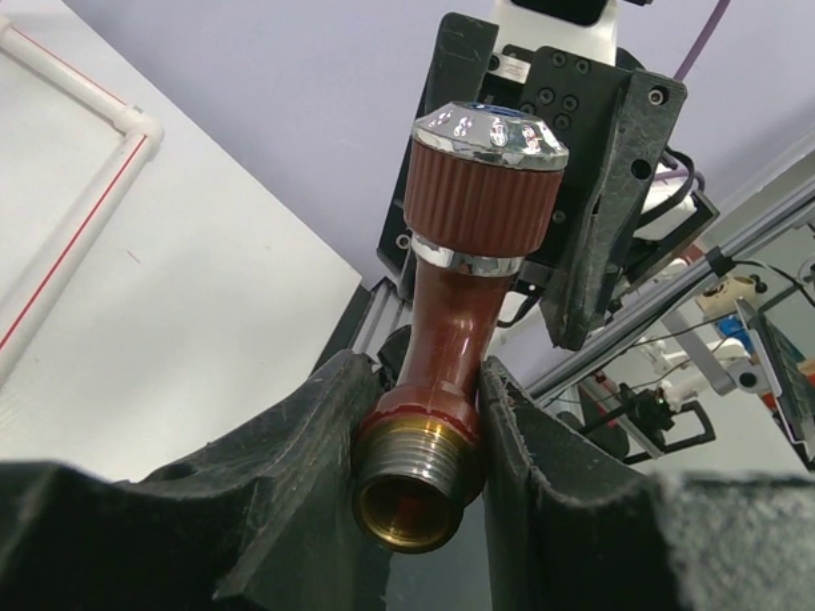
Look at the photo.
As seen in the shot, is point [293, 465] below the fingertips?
Yes

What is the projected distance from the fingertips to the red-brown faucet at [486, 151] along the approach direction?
2.3 cm

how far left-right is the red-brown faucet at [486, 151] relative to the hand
Right 1.4 cm

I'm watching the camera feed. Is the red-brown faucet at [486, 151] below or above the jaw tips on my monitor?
Above

